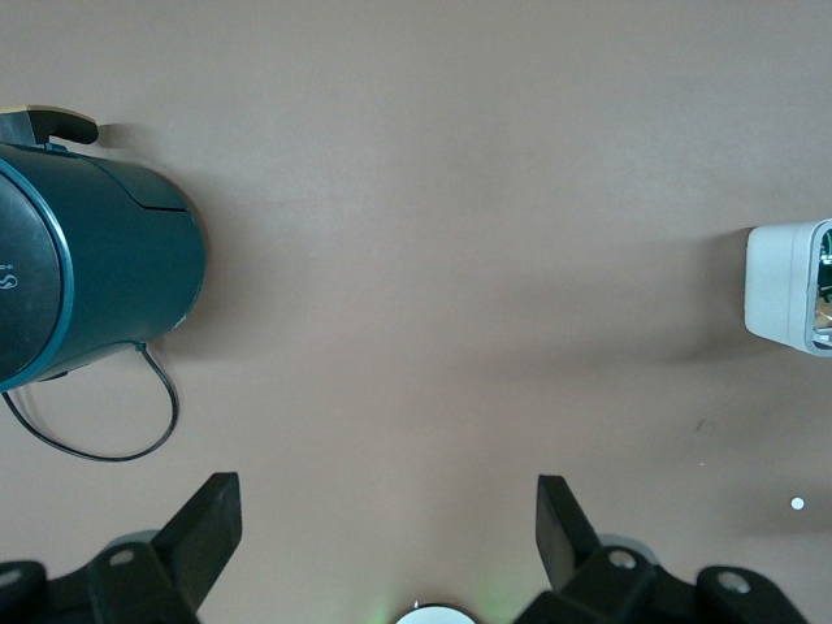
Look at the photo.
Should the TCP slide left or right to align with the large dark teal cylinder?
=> The side of the gripper that the large dark teal cylinder is on is the left.
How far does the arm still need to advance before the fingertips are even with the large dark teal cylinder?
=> The forward offset of the large dark teal cylinder from the gripper's fingertips along the gripper's axis is 11.1 inches.
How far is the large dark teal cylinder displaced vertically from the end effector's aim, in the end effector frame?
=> In the end effector frame, the vertical misalignment between the approach axis and the large dark teal cylinder is 3.8 inches up.
